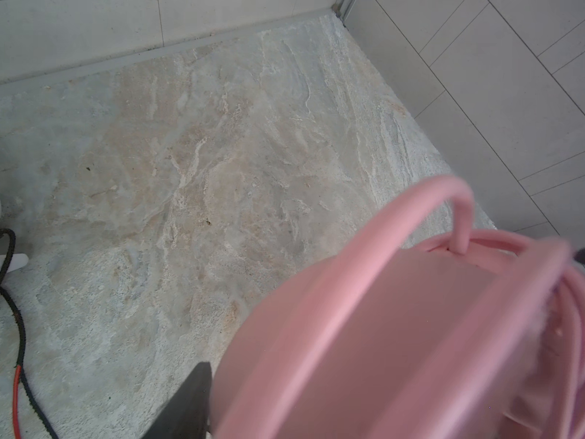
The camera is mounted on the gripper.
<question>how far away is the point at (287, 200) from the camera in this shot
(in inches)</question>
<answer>15.8 inches.</answer>
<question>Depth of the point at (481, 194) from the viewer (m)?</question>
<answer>0.637 metres.</answer>
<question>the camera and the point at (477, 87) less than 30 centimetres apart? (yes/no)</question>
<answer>No.</answer>
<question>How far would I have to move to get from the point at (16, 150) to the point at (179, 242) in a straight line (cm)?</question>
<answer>22.6 centimetres.</answer>
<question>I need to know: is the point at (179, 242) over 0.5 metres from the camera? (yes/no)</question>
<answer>No.</answer>
